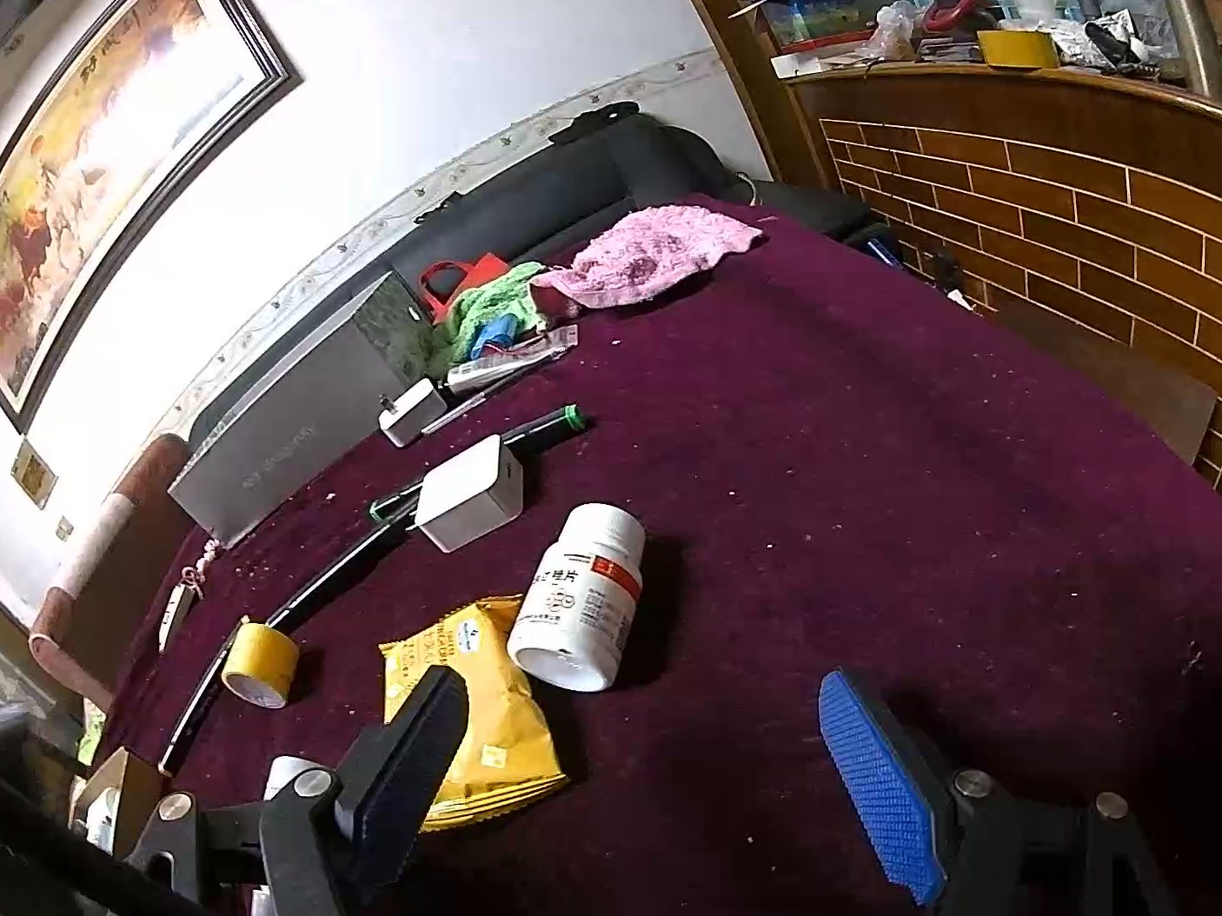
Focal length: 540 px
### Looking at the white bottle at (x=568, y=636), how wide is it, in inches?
Something like 1.3in.

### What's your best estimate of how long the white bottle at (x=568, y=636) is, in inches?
It's about 2.4in long.

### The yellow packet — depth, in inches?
5.7in.

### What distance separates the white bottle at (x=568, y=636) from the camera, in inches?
Approximately 5.9in.

